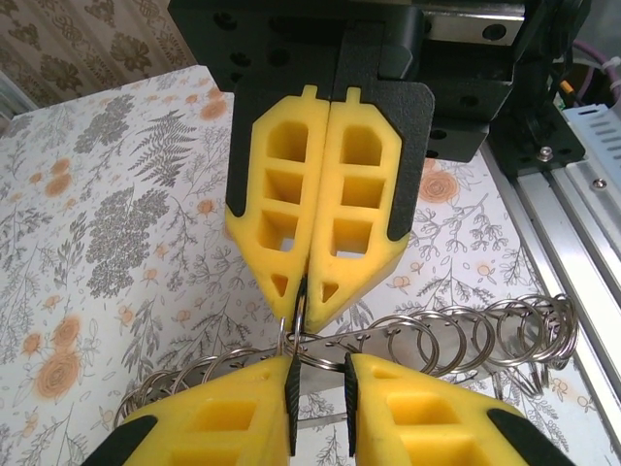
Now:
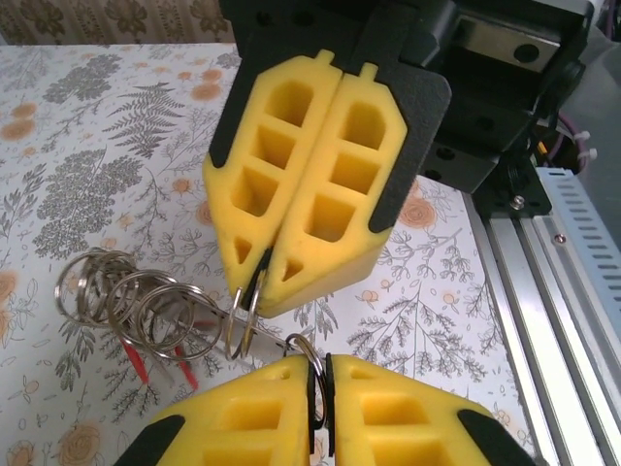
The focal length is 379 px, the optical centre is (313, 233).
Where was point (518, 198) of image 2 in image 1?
[545, 149]
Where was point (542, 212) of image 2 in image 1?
[575, 158]
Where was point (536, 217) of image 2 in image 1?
[569, 166]
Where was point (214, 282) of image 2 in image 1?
[249, 293]
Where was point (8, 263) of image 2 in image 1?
[70, 308]
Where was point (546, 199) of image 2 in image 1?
[578, 143]
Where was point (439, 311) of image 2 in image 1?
[474, 284]
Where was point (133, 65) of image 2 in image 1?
[145, 100]
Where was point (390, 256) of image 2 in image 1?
[416, 237]
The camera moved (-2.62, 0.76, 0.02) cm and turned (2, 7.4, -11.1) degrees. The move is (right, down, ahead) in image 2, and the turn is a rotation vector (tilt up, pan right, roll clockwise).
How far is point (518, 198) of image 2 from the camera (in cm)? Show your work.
Same point in image 1: (545, 149)
Lens distortion: small
With the camera's turn undone = (545, 149) rotated by (-2, -7.4, 11.1) degrees = (491, 206)
Shift in x = 491 - 518 = -27 px
Pixels from centre = 491 - 313 = 178 px
Depth = (focal length * move right - pixels from centre * move ahead) / shift = (379 * (-2.62) - 178 * 0.02) / (-27) = (-992.98 - 3.56) / (-27) = -996.54 / (-27) = 36.9 cm
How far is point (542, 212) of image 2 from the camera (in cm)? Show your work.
Same point in image 1: (575, 158)
Lens distortion: small
With the camera's turn undone = (575, 158) rotated by (-2, -7.4, 11.1) degrees = (515, 220)
Shift in x = 515 - 542 = -27 px
Pixels from centre = 515 - 313 = 202 px
Depth = (focal length * move right - pixels from centre * move ahead) / shift = (379 * (-2.62) - 202 * 0.02) / (-27) = (-992.98 - 4.04) / (-27) = -997.02 / (-27) = 36.9 cm
